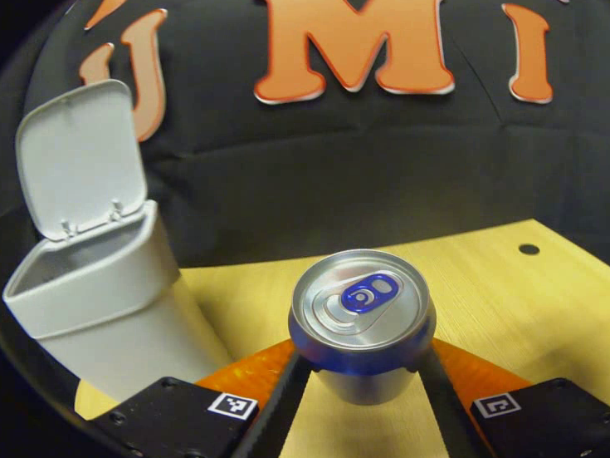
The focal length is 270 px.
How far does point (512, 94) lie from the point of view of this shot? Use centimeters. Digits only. 30.9
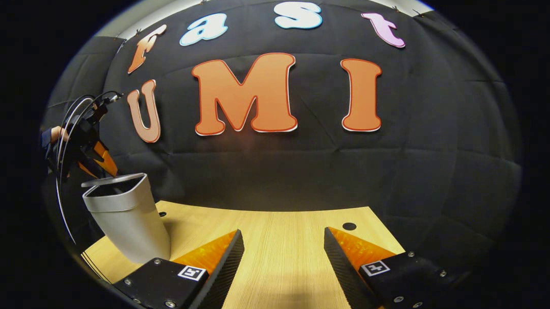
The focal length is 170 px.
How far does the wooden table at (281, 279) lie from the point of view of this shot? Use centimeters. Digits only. 30.3
